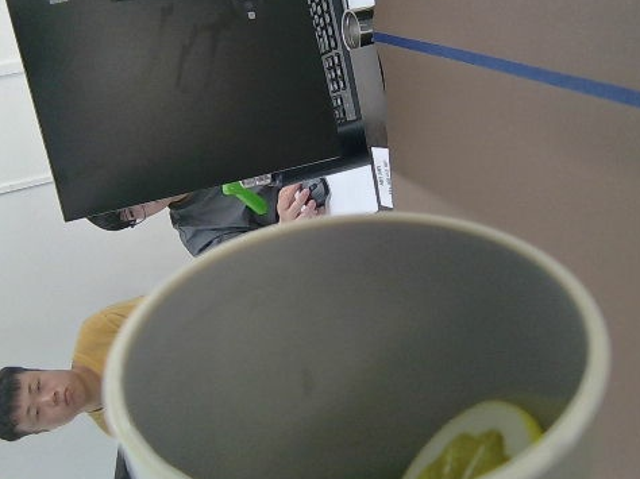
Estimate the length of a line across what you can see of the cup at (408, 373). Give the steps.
Actual size ~ 8.7 cm
Edge pixels: (105, 373), (608, 373)
Apparent size = 608 - 105 = 503 px
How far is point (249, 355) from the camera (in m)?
0.138
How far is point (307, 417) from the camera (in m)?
0.146
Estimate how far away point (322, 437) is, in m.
0.148
